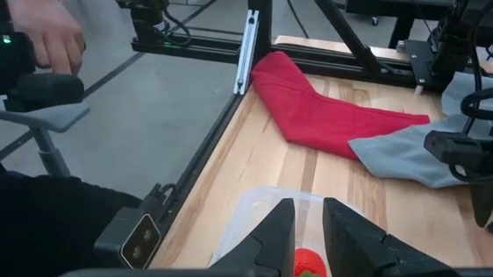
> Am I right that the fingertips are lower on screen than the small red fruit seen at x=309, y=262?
No.
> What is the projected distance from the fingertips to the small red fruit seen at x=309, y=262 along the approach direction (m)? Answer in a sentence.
The small red fruit seen at x=309, y=262 lies ahead of the gripper tips, along the gripper axis, by 0.103 metres.
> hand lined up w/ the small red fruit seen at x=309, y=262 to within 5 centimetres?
no
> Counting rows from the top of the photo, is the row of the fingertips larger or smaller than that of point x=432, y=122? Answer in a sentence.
The row number is larger for the fingertips.
